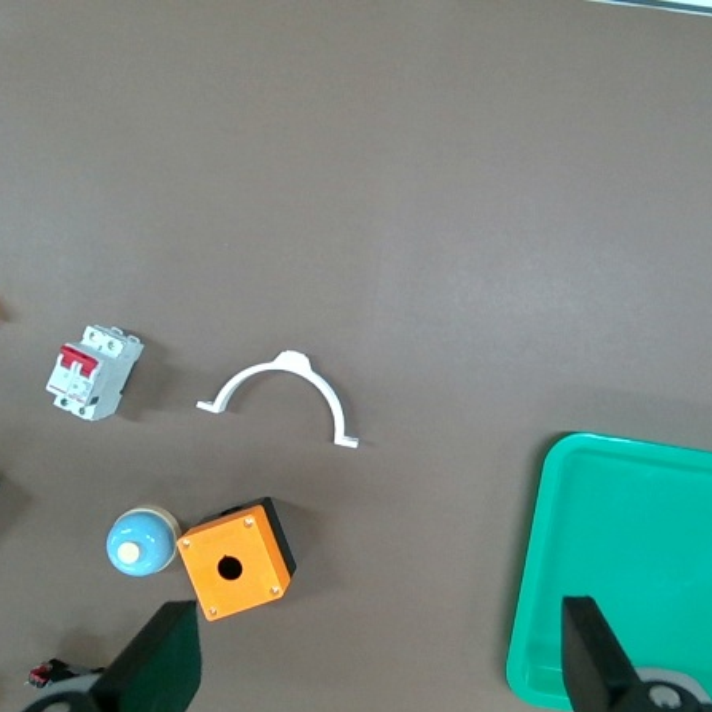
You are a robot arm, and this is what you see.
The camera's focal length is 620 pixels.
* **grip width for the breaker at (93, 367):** 64mm
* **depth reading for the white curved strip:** 567mm
